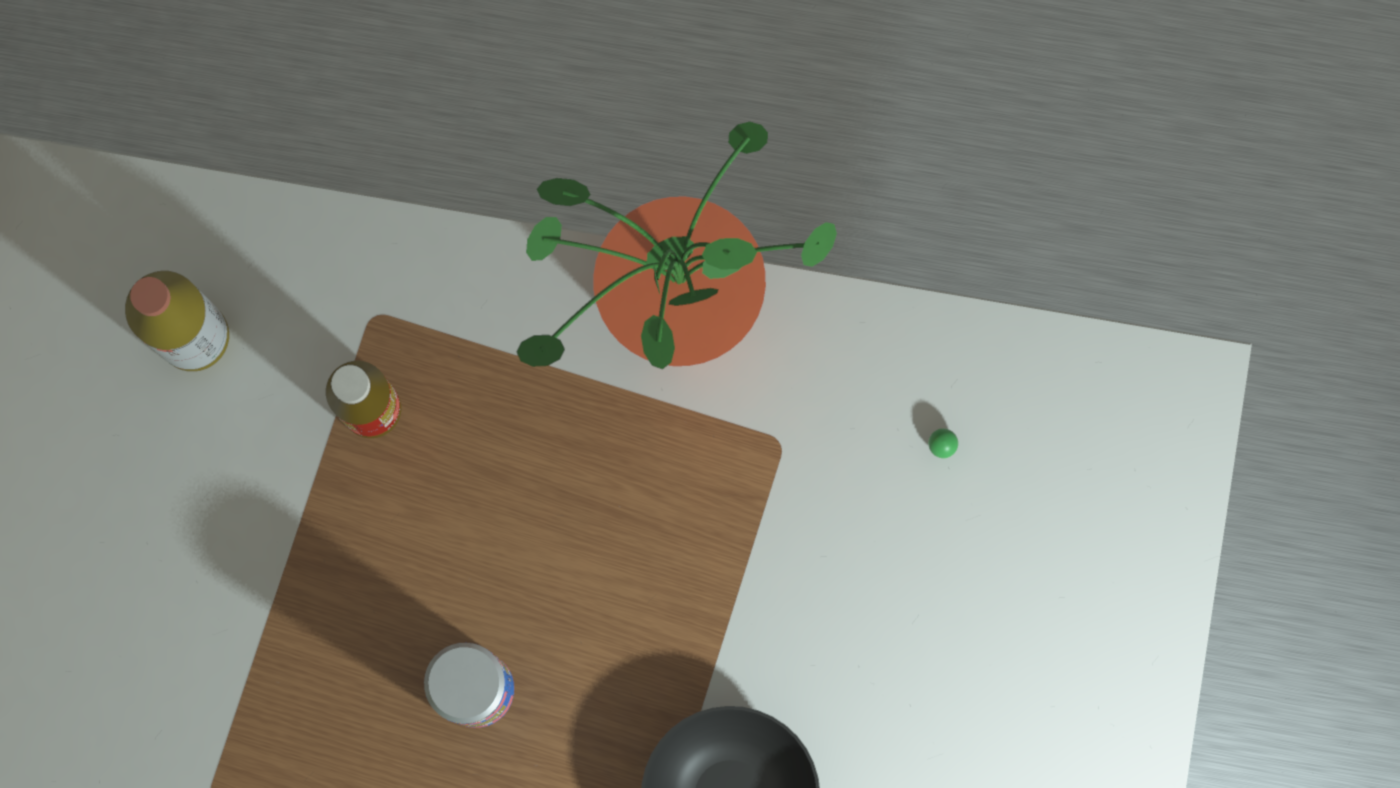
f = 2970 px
The vector from the ball @ (943, 443) to the bottle @ (177, 321) has a length of 2 ft.
